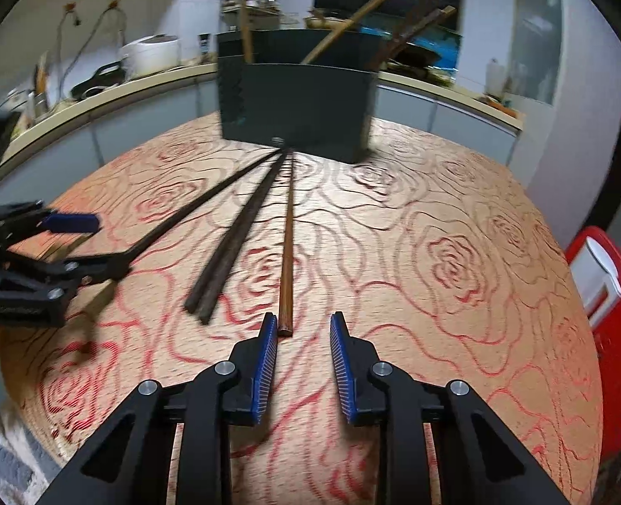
**Question:** Depth of the point at (342,215) from the viewer, in mm? No need to be exact. Format: JSON
**Answer:** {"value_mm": 208}

**Question:** Determine whether the point at (309,194) is positioned at a distance of less than 400mm from the camera. Format: JSON
**Answer:** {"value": true}

**Question:** Let me check the distance from the point at (309,194) to the point at (483,110). (in mm) No need to be exact. Format: JSON
**Answer:** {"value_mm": 1008}

**Question:** Is it the point at (397,221) or the point at (483,110) that's closer to the camera? Format: JSON
**Answer:** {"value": "point at (397,221)"}

**Question:** How far is the point at (415,259) from where the picture was taken, in mm? No need to be exact. Format: JSON
**Answer:** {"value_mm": 177}

